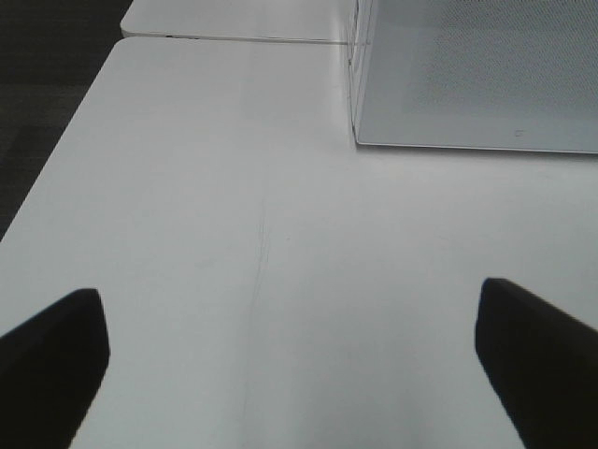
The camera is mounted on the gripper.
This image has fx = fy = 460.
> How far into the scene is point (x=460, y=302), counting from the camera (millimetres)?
403
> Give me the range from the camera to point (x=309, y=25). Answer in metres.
0.733
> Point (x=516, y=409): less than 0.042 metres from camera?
No.
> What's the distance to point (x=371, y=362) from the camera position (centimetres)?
36.7
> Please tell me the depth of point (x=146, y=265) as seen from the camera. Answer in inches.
16.9
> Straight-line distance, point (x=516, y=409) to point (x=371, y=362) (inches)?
10.8
